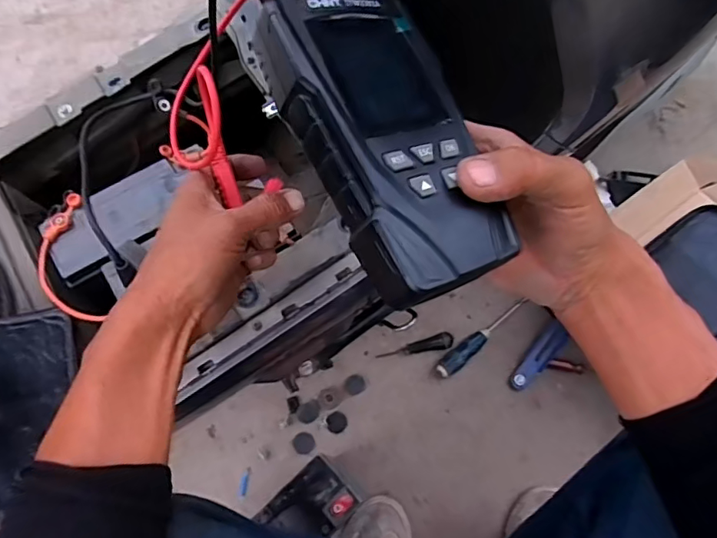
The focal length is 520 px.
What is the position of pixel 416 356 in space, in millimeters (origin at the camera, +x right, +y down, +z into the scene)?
(90, 133, 787)

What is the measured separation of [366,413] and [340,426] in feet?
0.14

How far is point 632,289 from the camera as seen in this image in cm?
28.1

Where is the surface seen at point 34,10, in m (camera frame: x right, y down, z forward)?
(-0.658, -0.529, 1.116)

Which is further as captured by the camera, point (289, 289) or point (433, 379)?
point (433, 379)

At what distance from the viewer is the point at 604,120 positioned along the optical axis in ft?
2.05

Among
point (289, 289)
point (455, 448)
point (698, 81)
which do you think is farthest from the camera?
point (698, 81)

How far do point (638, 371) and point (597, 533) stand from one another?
0.18 m

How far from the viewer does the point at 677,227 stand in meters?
0.67

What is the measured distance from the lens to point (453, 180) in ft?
0.80

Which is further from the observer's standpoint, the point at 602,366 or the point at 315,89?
the point at 602,366

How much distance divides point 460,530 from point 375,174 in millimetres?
646

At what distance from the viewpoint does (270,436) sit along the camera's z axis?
30.32 inches

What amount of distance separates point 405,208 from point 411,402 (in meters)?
0.59

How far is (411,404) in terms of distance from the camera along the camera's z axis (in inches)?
30.28

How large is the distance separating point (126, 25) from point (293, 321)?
86.8cm

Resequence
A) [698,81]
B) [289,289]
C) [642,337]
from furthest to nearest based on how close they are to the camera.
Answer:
[698,81] → [289,289] → [642,337]

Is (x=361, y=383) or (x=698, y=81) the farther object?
(x=698, y=81)

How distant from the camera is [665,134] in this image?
0.91 meters

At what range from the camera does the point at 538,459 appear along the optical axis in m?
0.71

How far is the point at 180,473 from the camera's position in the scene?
2.508ft

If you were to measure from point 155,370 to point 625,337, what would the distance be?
278 millimetres

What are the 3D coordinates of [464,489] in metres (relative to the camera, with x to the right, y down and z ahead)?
(0.152, 0.314, 0.728)
